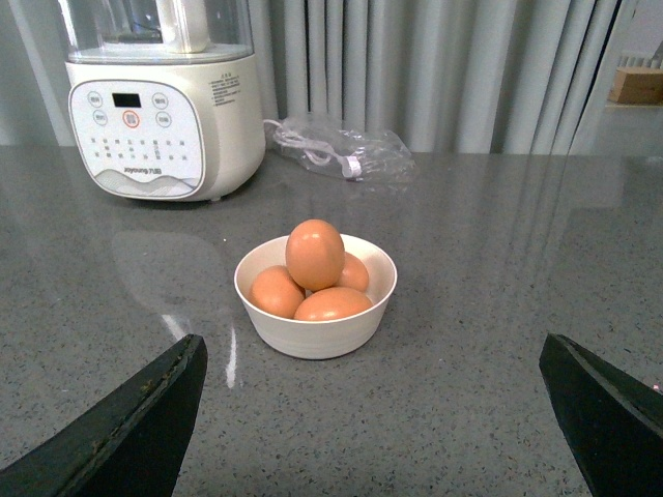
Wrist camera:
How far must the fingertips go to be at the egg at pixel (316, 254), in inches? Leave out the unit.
7.2

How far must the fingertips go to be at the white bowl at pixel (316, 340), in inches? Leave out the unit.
6.8

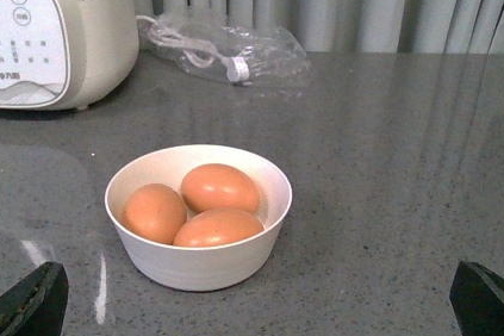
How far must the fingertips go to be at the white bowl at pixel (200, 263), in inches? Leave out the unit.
6.6

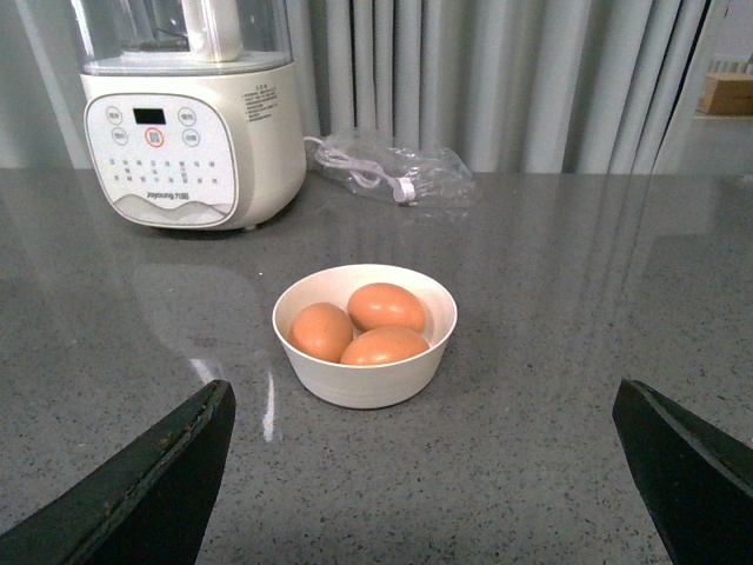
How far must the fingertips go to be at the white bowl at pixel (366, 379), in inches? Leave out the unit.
6.6

